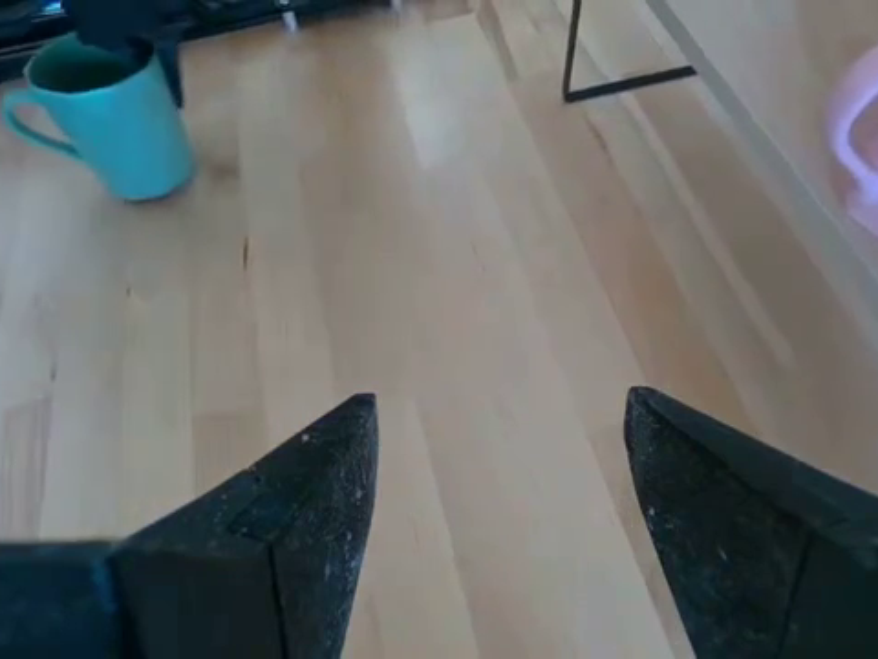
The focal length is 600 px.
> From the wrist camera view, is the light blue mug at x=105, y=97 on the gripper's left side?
yes
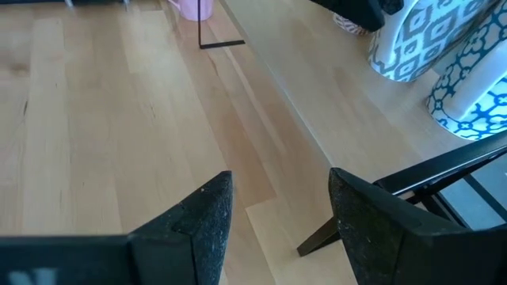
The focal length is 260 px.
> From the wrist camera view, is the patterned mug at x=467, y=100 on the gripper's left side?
no
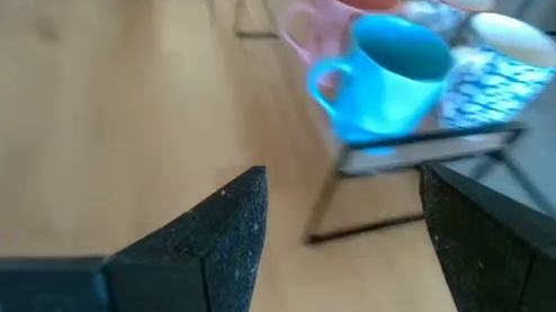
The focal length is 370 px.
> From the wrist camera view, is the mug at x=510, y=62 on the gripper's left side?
no
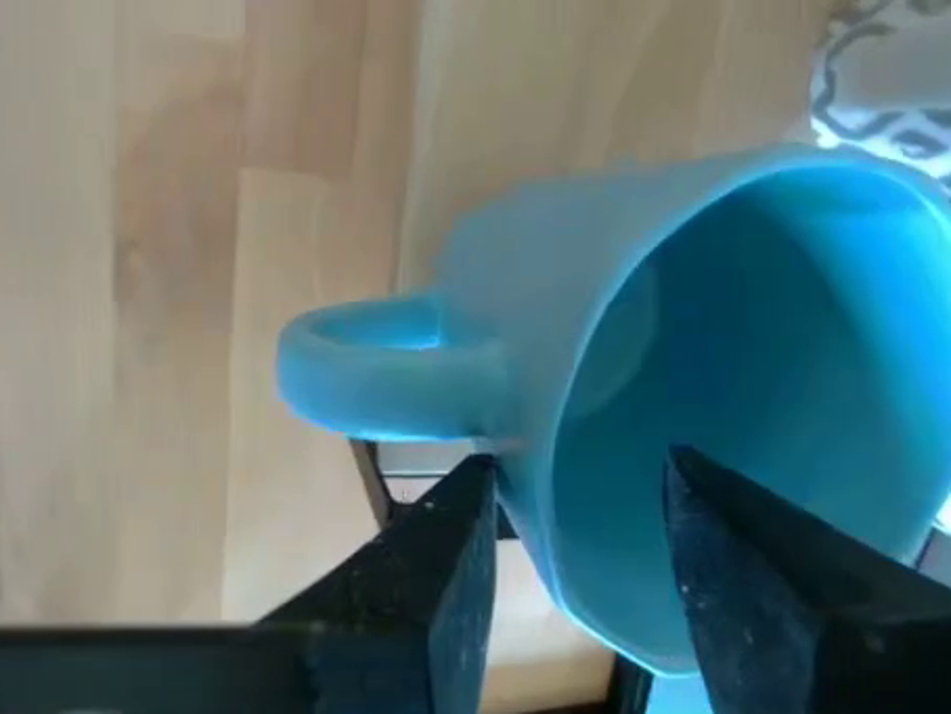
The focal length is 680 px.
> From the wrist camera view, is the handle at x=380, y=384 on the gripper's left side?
yes
